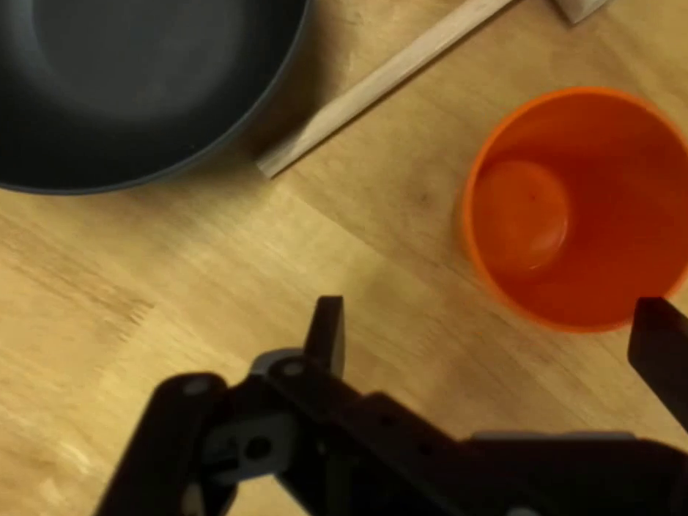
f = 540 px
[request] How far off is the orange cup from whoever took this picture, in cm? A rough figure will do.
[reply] 23 centimeters
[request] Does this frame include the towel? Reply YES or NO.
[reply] NO
